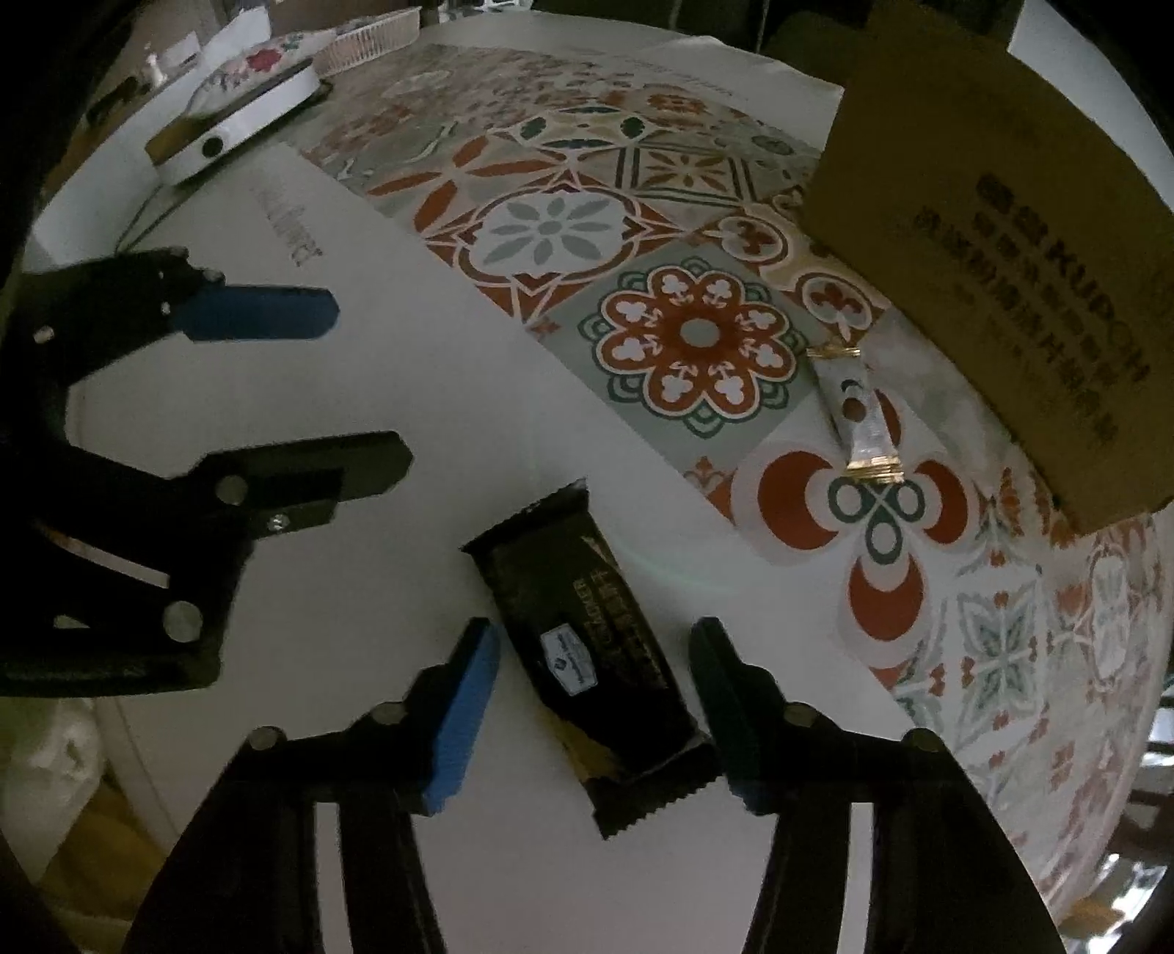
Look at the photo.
1. Find the true width of the dark snack packet. Give it in mm.
33 millimetres
2. What distance is the dark snack packet from the camera at? Give it in mm.
115 millimetres
